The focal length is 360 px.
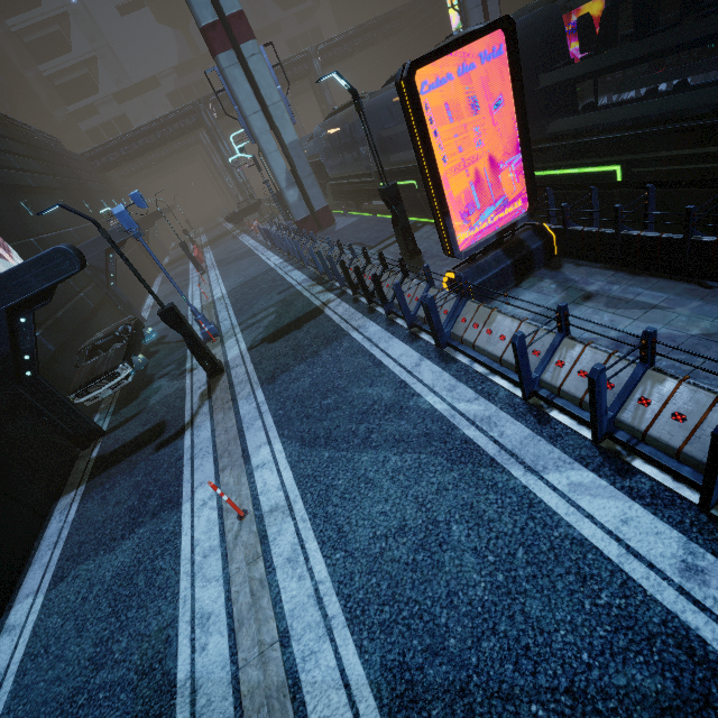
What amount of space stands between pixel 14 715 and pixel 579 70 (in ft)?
48.3

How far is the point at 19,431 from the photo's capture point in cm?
946

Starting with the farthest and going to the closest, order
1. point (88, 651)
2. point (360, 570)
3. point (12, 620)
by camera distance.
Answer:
1. point (12, 620)
2. point (88, 651)
3. point (360, 570)

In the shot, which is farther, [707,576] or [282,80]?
[282,80]

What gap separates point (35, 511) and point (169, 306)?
19.1ft

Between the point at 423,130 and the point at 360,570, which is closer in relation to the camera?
the point at 360,570

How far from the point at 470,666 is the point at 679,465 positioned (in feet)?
10.3

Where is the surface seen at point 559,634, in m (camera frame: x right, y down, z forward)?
(1.93, 2.66, 3.46)

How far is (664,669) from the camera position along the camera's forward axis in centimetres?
303

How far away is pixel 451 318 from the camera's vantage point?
764 cm

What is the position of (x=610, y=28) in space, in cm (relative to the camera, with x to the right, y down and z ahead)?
(500, -655, 712)

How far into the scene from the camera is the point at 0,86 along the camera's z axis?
5594 centimetres

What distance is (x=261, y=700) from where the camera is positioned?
3.98 m

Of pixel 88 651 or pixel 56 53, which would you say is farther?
pixel 56 53

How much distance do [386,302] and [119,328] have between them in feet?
33.2

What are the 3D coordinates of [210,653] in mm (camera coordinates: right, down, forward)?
(-1918, 3800, 4633)

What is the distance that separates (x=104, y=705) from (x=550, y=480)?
6.45 m

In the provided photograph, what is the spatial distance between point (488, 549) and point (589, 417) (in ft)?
7.43

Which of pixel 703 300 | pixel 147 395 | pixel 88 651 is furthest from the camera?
pixel 147 395

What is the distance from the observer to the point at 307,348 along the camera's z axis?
33.7ft

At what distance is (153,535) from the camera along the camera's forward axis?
676cm

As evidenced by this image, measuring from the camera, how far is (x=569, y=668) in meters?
3.26

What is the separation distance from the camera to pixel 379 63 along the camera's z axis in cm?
5100
